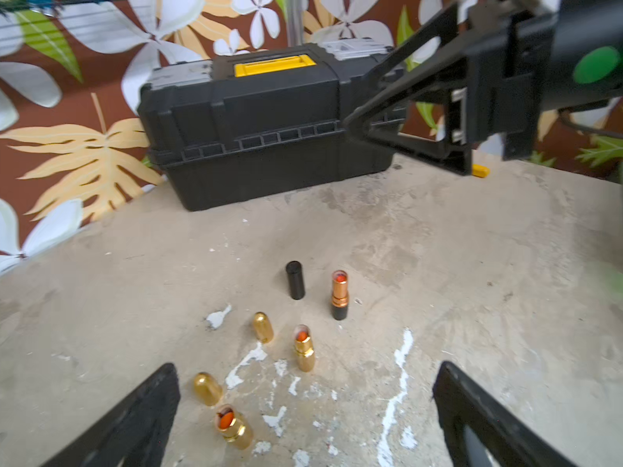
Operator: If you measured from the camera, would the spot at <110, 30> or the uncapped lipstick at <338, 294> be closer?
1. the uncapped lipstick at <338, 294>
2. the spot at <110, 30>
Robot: 1.
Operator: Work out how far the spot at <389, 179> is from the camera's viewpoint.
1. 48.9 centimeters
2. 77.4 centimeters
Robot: 1.
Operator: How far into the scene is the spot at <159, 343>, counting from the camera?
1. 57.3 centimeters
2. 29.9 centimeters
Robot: 2.
